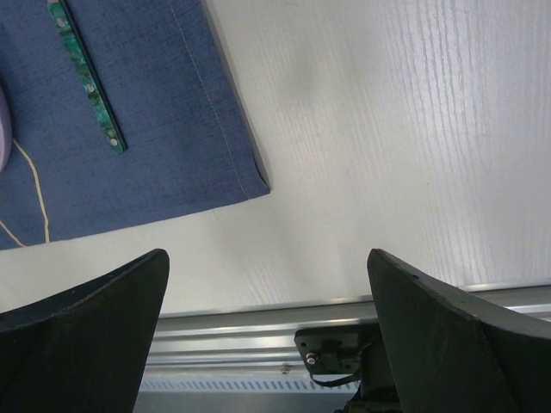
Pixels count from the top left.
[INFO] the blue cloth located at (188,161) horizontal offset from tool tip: 7cm left
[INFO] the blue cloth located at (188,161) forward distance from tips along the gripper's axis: 14cm
